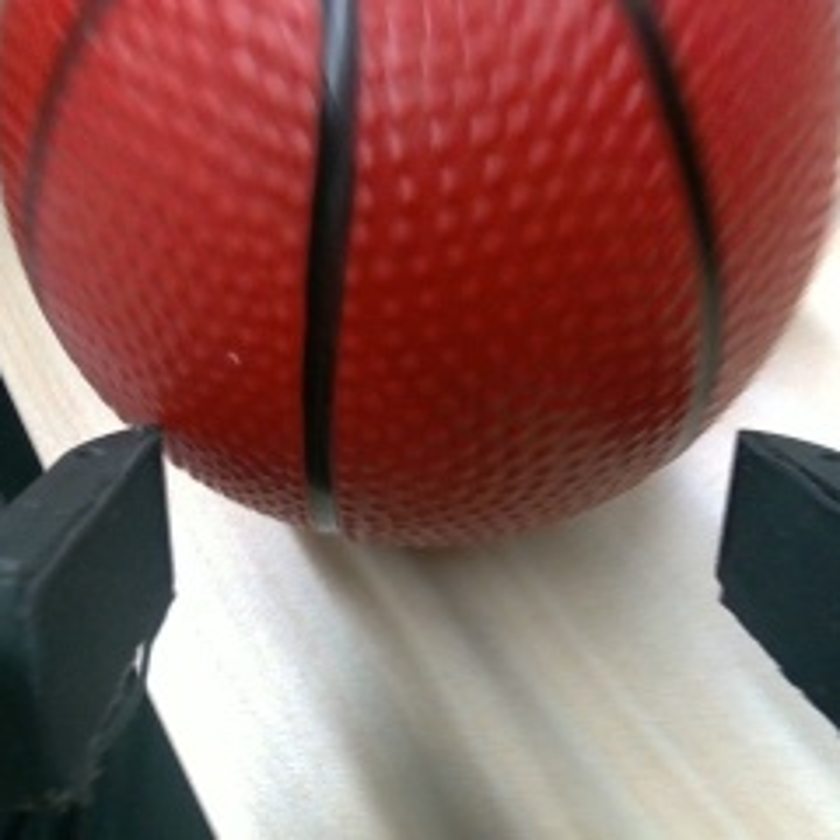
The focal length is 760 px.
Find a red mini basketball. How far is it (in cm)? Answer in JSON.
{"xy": [421, 229], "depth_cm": 8.5}
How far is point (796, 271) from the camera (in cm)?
10.6
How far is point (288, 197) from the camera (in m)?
0.086
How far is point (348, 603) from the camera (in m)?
0.156
